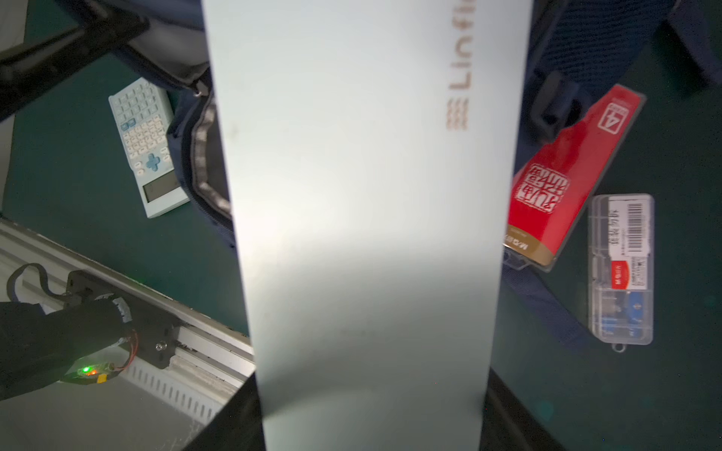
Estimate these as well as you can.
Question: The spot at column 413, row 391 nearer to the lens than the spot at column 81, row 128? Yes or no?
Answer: Yes

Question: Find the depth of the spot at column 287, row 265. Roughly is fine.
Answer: 6 centimetres

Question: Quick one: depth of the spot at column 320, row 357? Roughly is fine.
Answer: 6 centimetres

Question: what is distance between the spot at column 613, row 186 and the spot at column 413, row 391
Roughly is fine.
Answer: 29 centimetres

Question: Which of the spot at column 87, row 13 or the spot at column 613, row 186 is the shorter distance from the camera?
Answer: The spot at column 87, row 13

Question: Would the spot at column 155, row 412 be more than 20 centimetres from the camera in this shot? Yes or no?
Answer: Yes

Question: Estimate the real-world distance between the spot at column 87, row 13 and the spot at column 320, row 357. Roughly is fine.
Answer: 18 centimetres

